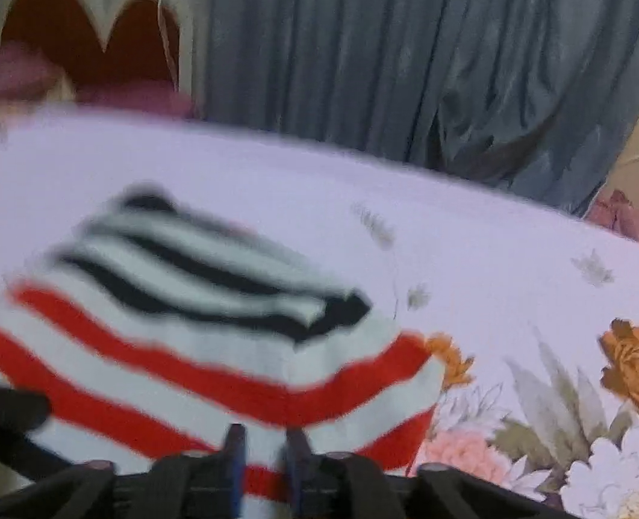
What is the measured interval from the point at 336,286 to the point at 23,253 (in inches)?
9.20

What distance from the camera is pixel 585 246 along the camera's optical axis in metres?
0.43

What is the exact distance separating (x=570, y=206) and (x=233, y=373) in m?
1.40

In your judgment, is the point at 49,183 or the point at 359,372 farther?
the point at 49,183

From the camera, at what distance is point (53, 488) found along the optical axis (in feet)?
0.22

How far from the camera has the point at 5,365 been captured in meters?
0.16

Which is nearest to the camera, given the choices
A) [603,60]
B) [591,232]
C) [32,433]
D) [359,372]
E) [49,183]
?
[32,433]

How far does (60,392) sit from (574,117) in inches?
58.18

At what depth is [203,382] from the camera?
179 mm

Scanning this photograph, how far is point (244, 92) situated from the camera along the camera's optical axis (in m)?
1.53

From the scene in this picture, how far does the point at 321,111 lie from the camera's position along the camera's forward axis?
1.51 m

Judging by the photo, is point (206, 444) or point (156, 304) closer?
point (206, 444)

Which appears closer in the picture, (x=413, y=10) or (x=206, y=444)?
(x=206, y=444)

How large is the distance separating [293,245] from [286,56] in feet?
4.26

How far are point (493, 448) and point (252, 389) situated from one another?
0.14 m

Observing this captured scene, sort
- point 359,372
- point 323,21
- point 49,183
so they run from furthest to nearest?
1. point 323,21
2. point 49,183
3. point 359,372

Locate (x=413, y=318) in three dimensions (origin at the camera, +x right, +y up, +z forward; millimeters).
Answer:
(63, -38, 295)

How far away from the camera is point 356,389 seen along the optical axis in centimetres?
19.1

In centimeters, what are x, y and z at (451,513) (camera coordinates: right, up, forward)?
(2.4, -4.2, 6.6)

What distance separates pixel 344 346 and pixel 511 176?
52.95 inches

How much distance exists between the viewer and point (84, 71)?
62.80 inches

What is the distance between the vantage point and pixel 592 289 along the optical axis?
367mm

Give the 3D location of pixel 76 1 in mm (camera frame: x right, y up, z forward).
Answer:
(-959, 1142, 1460)
